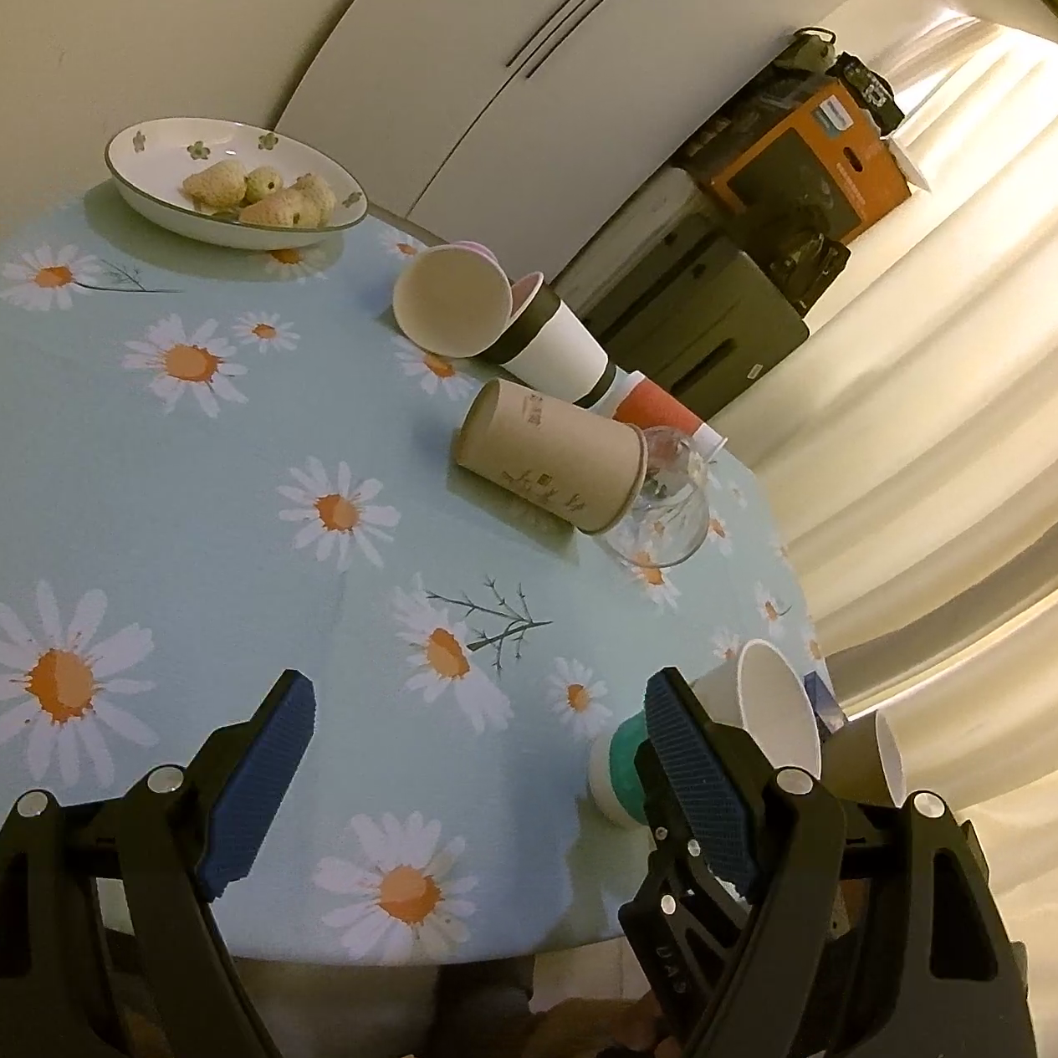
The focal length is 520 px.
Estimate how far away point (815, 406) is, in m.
1.057
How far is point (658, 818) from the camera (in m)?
0.162
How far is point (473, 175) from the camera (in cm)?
121.0
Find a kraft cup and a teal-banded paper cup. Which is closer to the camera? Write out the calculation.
Kraft cup: at (580, 464), depth ≈ 25.8 cm
Teal-banded paper cup: at (613, 781), depth ≈ 20.5 cm
Depths: 20.5 < 25.8
Closer: teal-banded paper cup
